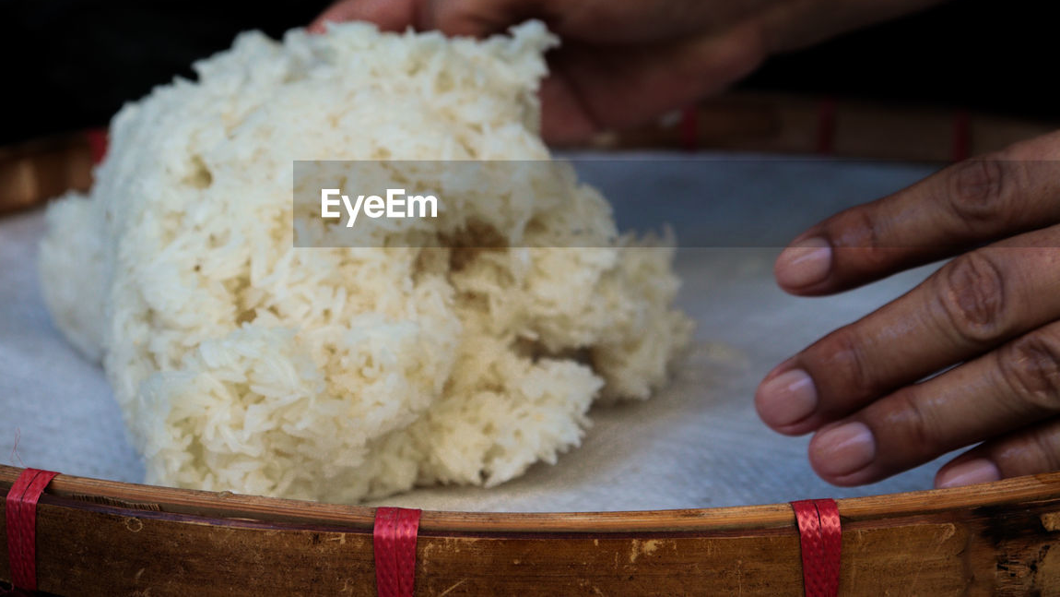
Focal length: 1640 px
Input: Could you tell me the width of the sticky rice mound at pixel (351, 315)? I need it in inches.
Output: It's about 9.2 in across.
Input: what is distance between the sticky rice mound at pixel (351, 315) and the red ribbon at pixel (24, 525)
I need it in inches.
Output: Close to 5.3 in.
